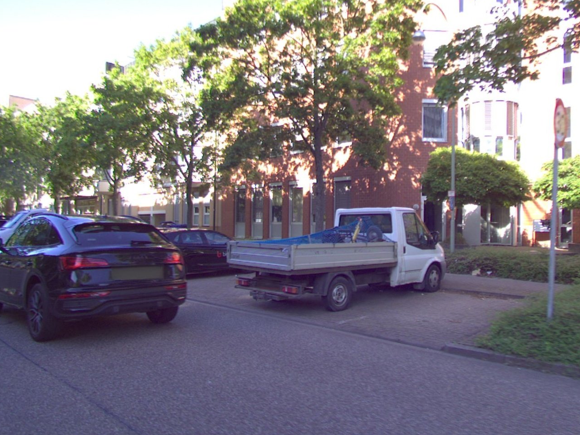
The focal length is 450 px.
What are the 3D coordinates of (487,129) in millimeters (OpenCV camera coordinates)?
(9059, -3943, 19990)

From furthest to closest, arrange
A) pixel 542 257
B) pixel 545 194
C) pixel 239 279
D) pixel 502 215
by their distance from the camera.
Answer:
1. pixel 502 215
2. pixel 545 194
3. pixel 542 257
4. pixel 239 279

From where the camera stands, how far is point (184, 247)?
19.0 feet

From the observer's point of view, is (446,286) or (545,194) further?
(545,194)

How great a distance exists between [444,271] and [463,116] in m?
13.2

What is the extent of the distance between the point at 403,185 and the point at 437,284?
1147 cm

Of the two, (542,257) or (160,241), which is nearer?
(160,241)

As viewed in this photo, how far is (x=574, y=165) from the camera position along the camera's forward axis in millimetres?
16232

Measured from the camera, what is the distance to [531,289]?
9297 mm

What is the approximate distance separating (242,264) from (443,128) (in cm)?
1599

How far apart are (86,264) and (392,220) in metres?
6.13

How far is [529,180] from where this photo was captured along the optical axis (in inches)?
654

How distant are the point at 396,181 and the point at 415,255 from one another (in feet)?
39.5

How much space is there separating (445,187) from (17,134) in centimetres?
3114

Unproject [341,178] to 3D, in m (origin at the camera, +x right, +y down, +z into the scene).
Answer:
(2.72, -1.98, 23.36)

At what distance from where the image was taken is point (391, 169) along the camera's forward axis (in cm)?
2122

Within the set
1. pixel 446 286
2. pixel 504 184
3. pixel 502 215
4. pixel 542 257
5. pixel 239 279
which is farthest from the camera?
pixel 502 215

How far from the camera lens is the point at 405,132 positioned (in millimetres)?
21151

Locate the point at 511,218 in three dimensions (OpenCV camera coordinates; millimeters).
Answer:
(10817, 38, 21119)

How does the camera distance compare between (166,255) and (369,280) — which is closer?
(166,255)

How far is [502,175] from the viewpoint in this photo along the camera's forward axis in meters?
15.1

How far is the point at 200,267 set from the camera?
238 inches

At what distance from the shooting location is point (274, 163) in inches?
1072
